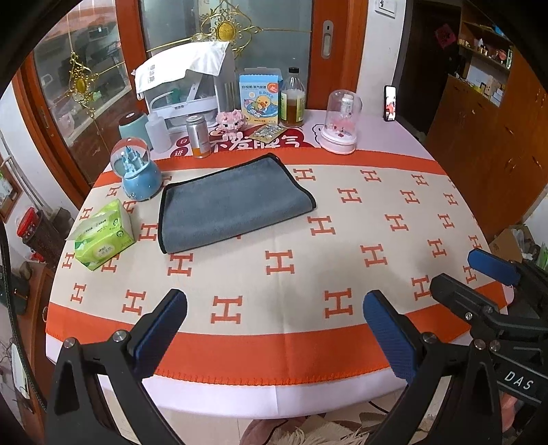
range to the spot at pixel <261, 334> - 10.9 inches
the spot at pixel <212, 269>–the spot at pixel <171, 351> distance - 6.0 inches
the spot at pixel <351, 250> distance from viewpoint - 14.0 inches
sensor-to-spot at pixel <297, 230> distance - 15.0 inches
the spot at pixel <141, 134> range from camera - 19.5 inches
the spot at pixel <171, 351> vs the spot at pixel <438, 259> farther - The spot at pixel <438, 259>
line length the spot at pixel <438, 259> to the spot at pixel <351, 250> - 8.3 inches
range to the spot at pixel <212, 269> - 13.2 inches
